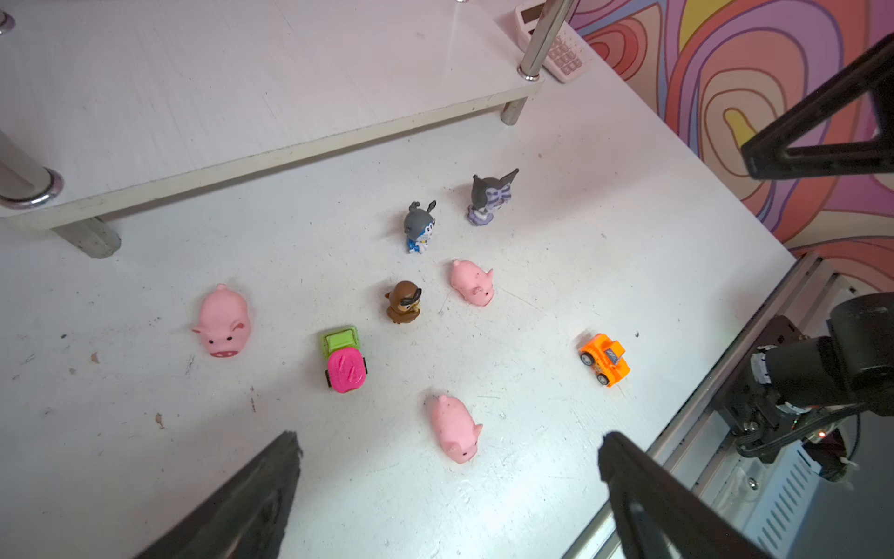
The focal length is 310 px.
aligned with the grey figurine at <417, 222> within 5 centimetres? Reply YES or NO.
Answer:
YES
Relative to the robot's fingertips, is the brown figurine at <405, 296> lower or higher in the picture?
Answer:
higher
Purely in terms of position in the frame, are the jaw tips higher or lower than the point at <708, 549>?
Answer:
higher
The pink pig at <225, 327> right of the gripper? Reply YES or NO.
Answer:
NO
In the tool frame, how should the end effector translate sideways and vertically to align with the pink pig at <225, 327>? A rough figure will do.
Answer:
left: 16 centimetres, then down: 5 centimetres
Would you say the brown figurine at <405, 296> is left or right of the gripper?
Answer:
left
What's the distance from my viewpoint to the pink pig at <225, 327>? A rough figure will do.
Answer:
approximately 23 centimetres
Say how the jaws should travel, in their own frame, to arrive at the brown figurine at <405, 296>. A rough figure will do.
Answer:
left: 3 centimetres, then down: 4 centimetres, then forward: 16 centimetres
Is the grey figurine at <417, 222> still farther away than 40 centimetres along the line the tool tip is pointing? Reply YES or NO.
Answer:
NO
